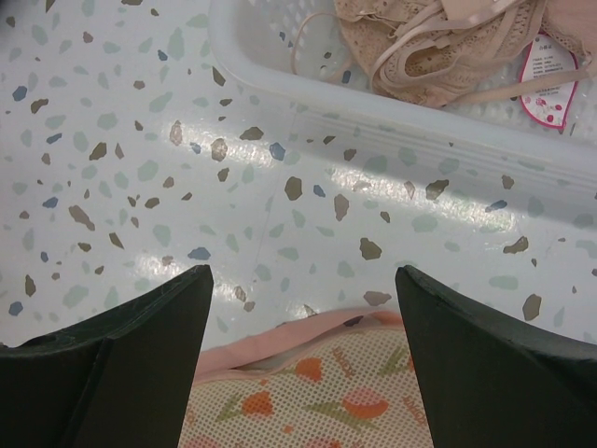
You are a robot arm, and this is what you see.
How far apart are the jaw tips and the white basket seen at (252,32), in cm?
~14.9cm
